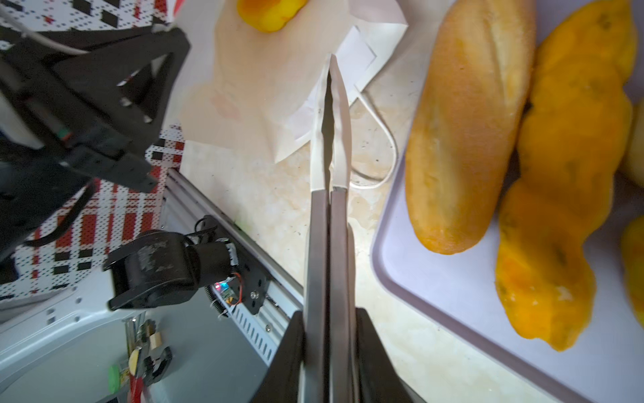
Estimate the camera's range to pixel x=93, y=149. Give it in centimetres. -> 12.6 centimetres
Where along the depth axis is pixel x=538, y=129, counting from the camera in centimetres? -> 14.8 centimetres
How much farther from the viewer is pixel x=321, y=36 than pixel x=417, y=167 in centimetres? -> 11.4 centimetres
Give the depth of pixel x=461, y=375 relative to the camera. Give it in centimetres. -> 19.7 centimetres
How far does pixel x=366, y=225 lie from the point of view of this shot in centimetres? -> 25.0 centimetres
